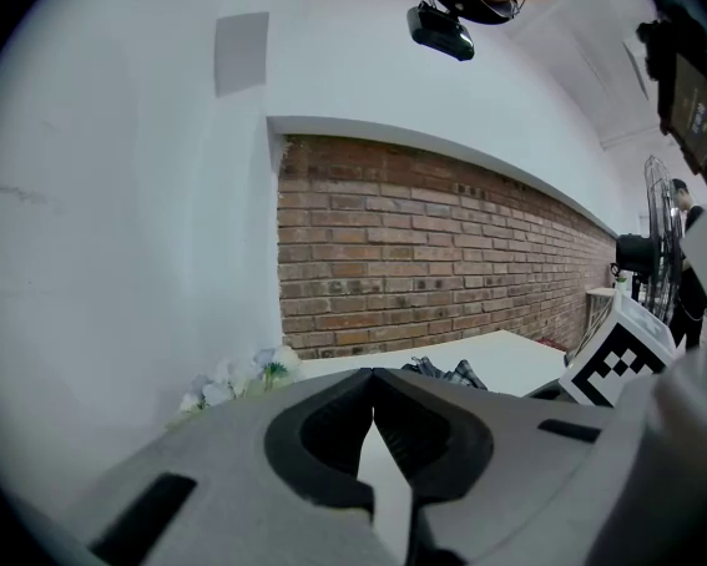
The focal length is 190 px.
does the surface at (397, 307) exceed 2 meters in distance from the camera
nope
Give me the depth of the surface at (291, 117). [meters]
0.424 meters
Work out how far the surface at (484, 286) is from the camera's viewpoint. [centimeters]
73.1 centimeters
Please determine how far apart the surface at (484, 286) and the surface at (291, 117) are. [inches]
38.1 inches
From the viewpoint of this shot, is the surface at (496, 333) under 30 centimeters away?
nope
